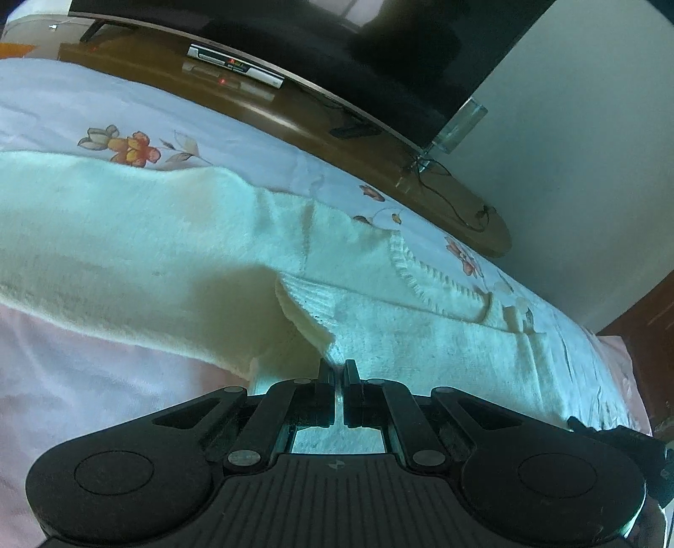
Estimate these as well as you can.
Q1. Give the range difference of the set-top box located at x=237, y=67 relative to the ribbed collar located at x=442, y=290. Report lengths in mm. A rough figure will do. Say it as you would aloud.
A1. two hundred eighty-five millimetres

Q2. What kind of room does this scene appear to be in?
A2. A room in a home

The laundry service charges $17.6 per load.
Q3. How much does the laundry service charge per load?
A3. $17.6

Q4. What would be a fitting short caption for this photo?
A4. Gripper pinching a pale garment

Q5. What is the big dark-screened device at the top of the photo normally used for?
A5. Watching shows and films

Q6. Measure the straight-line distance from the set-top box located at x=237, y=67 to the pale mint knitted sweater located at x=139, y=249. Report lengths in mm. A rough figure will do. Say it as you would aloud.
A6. six hundred ninety-four millimetres

